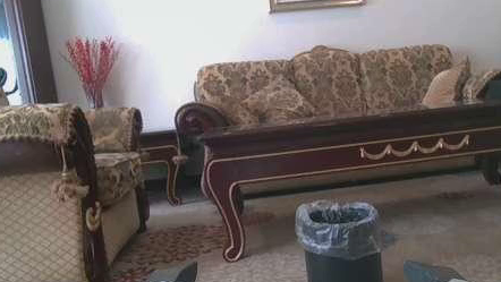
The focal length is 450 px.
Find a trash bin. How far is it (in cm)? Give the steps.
Pixel: (338, 236)
Endpoints: (305, 257), (380, 251)
Size in the image = √((380 − 305)² + (257 − 251)²) = 75 px
True size ≈ 20.3 cm
Distance = focal length × true size ÷ size in the image = 450 × 20.3 ÷ 75 = 121.8 cm
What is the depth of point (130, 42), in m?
3.636
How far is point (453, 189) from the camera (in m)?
2.590
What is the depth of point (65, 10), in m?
3.555
